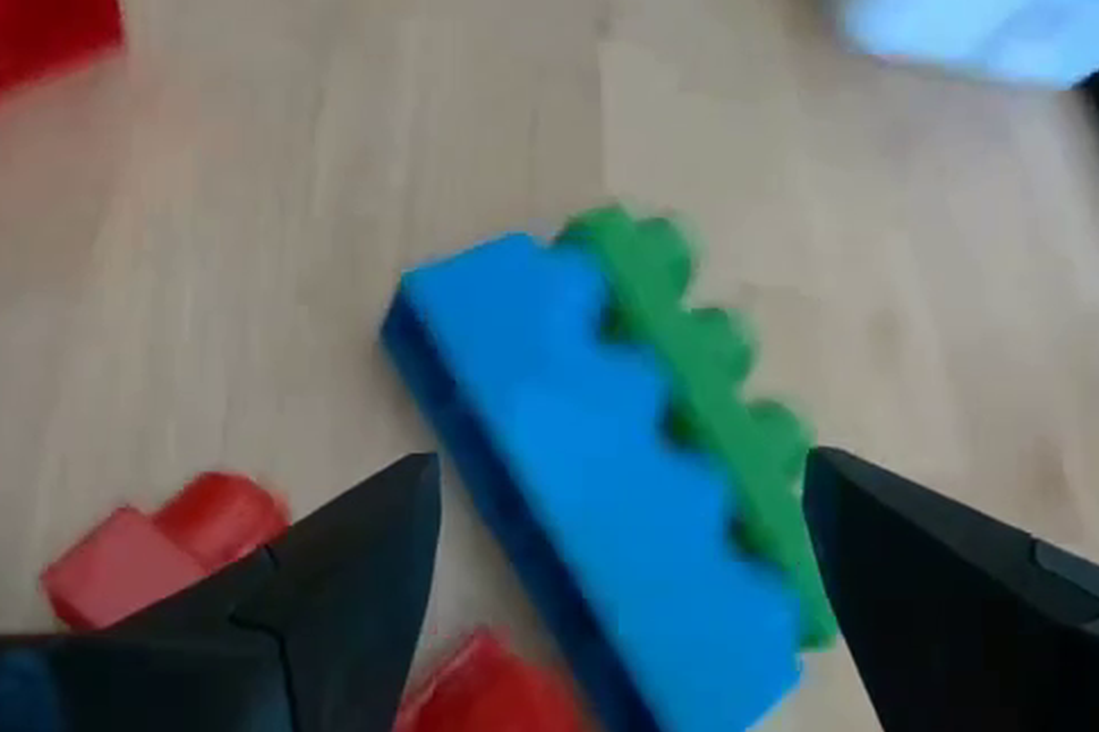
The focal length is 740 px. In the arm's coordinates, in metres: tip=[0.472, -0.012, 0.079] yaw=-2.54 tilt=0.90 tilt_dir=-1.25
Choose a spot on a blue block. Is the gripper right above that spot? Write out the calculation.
Blue block: pixel (592, 513)
Spot straight below the gripper: (481, 588)
Offset right in the picture ≈ 0.017 m
Offset up in the picture ≈ 0.012 m
Picture right, in the arm's axes = (cos(yaw), sin(yaw)) = (cos(-2.54), sin(-2.54)) = (-0.824, -0.566)
Picture up, in the arm's axes = (-sin(yaw), cos(yaw)) = (0.566, -0.824)
Move = offset right × picture right + offset up × picture up = 0.017 × (-0.824, -0.566) + 0.012 × (0.566, -0.824) = (-0.007, -0.020) m
Goal = tip + move = (0.472, -0.012) + (-0.007, -0.020) = (0.465, -0.032) m
Length of the move = √((-0.007)² + (-0.020)²) = 0.021 m
Lined up (within 0.02 m)? 0.021 ≥ 0.02, so no
